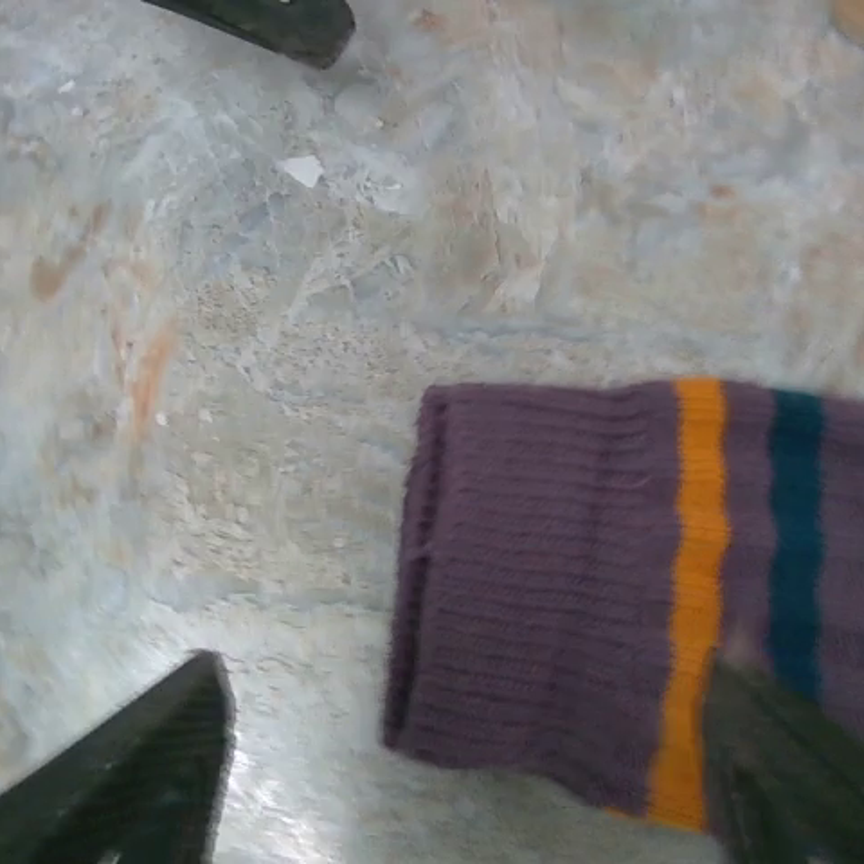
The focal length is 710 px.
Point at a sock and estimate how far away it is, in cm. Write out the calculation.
Pixel: (596, 535)
Opposite edges: (700, 829), (707, 380)
Span in the image = sqrt((707 - 700)**2 + (829 - 380)**2) = 449 px
Real span ~ 8.4 cm
Depth = focal length * real span / span in the image = 710 * 8.4 / 449 = 13.3 cm
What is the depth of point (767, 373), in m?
0.158
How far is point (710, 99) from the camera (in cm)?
17.8
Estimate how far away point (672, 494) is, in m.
0.141
